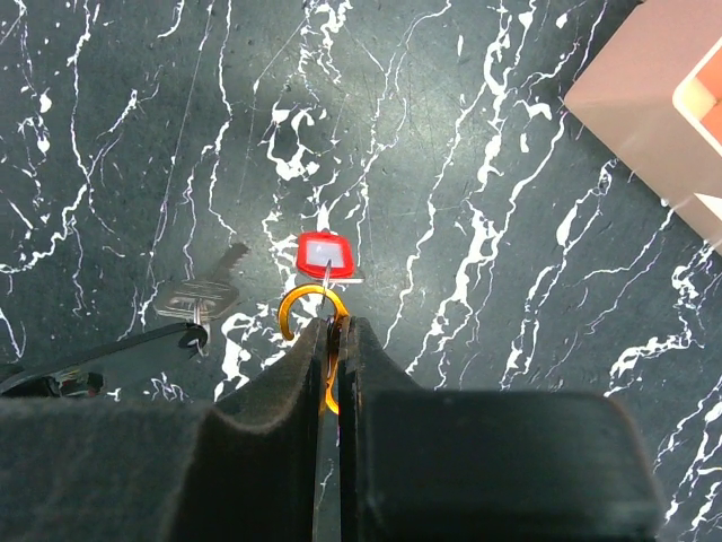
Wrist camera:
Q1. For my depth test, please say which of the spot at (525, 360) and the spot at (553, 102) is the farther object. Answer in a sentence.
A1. Between the spot at (525, 360) and the spot at (553, 102), the one lying at greater depth is the spot at (525, 360).

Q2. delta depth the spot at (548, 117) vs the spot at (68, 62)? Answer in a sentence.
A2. Relative to the spot at (68, 62), the spot at (548, 117) is further back by 3.5 centimeters.

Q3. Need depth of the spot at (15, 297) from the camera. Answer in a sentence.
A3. The spot at (15, 297) is at a depth of 27.1 centimeters.

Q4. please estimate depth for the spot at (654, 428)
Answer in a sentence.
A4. The spot at (654, 428) has a depth from the camera of 36.3 centimeters.

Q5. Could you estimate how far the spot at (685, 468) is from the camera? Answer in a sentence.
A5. From where the picture was taken, the spot at (685, 468) is about 38.3 centimeters away.

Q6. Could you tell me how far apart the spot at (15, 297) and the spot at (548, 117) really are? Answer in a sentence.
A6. The distance separating the spot at (15, 297) and the spot at (548, 117) is roughly 34.4 centimeters.

